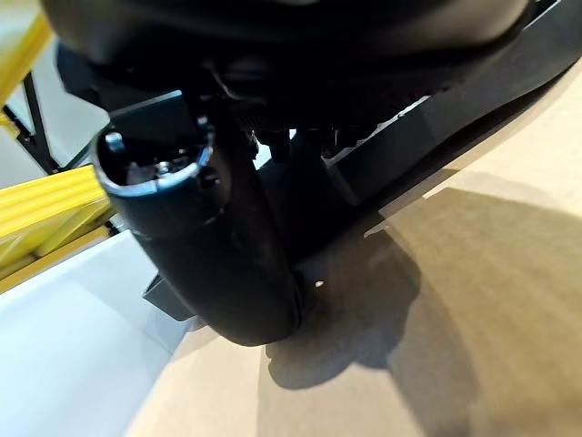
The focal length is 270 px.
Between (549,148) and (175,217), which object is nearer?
(175,217)

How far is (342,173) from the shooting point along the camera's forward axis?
125 mm

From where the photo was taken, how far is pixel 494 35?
46mm

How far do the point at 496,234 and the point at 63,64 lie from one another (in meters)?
0.107

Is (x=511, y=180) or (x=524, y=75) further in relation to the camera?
(x=524, y=75)

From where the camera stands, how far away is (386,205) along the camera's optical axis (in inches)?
4.96

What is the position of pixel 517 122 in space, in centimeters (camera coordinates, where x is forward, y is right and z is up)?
(11.6, 9.6, 4.4)

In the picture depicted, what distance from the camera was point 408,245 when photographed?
98 millimetres

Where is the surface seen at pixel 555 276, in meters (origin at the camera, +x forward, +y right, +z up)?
(0.060, 0.058, -0.011)

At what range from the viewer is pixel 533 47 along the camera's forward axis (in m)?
0.123

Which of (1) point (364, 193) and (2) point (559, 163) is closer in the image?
(2) point (559, 163)

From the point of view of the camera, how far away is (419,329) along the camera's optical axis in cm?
7.6

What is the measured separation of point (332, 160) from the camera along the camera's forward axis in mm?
123

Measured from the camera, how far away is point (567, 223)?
67 millimetres

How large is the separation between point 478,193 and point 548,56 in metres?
0.091

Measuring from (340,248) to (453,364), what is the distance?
66 mm

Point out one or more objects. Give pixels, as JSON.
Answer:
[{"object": "cardboard", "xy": [454, 319]}]

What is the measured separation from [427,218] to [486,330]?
4.8cm
